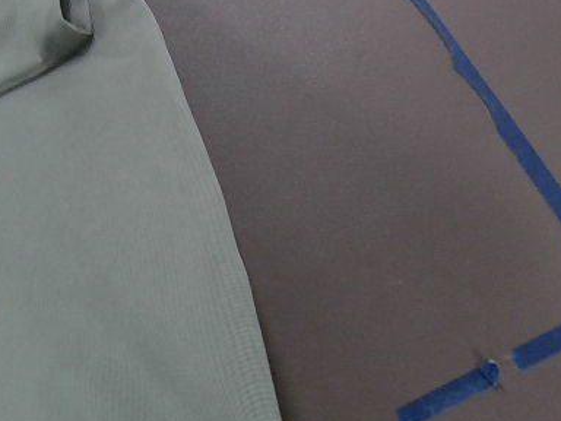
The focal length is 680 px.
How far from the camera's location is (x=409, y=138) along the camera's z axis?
36.3 cm

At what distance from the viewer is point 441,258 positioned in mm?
346

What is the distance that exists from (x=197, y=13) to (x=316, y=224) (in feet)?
0.492

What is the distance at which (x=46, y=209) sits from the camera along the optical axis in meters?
0.383

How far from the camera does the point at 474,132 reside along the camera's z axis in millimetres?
358

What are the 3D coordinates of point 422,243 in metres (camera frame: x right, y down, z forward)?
(0.071, 0.016, 0.349)

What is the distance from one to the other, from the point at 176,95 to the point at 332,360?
6.62 inches

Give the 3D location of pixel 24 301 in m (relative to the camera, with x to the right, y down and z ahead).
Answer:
(-0.146, 0.052, 0.379)

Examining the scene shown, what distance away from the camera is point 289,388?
34.0 cm

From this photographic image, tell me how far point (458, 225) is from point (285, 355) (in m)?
0.108

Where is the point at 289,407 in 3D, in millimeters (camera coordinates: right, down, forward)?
(4, 95, 338)

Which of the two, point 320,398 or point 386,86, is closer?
point 320,398

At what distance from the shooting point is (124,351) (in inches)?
14.11

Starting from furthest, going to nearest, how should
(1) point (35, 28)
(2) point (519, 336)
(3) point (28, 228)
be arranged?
(1) point (35, 28) → (3) point (28, 228) → (2) point (519, 336)

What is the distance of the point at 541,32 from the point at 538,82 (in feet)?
0.096

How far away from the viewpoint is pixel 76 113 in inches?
15.47

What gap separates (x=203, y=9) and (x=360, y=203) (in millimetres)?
154

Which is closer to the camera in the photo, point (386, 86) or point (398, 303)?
point (398, 303)

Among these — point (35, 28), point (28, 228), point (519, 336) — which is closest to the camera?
point (519, 336)

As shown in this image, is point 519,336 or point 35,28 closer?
point 519,336

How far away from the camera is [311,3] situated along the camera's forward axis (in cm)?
39.1

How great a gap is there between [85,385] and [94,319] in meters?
0.034

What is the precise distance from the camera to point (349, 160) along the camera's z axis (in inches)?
14.36
